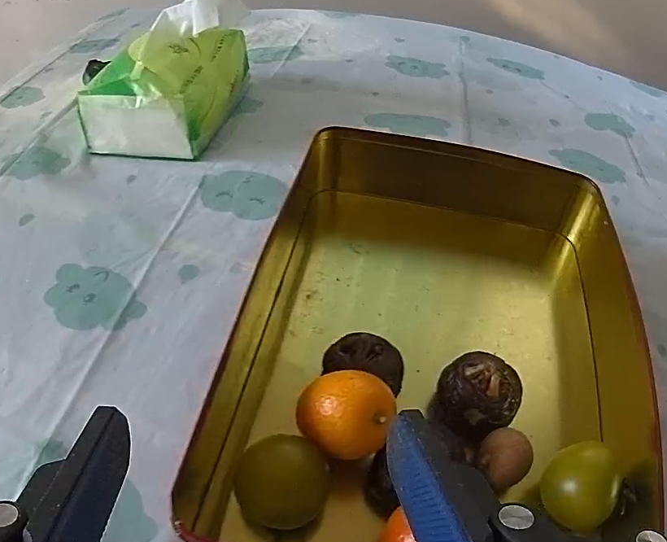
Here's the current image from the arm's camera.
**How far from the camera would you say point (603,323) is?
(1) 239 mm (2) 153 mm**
(1)

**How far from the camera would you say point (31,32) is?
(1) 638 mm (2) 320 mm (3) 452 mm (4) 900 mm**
(4)

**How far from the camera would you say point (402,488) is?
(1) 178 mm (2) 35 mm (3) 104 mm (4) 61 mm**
(3)

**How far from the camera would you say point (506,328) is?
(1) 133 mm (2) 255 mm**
(2)

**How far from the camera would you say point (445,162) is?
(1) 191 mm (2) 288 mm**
(2)

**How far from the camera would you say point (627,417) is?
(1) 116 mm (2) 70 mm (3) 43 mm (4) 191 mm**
(4)

